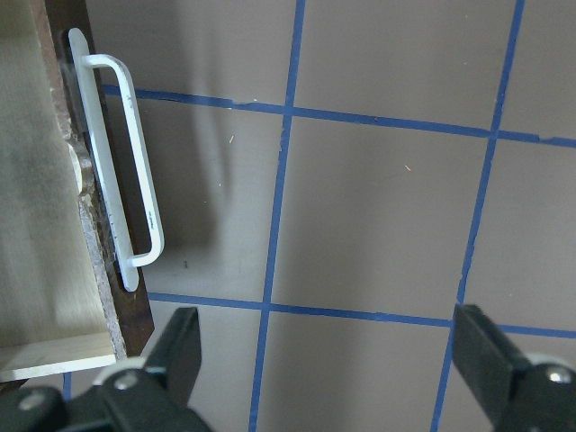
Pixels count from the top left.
> Camera distance of the spot at pixel (53, 198) in centimetres? Just the number.
36.4
> which one is more distant the spot at pixel (251, 67) or the spot at pixel (129, 415)
spot at pixel (251, 67)
> how far away is the spot at pixel (552, 123) from the camera in this shot
Report lengths in centimetres. Just the number.
47.9
> Is the spot at pixel (128, 234) at less than 10 centimetres from the camera? True or false?
False.
> Between the spot at pixel (552, 123) and the spot at pixel (251, 67), how far is it in centimetres? Just the number.
34.7
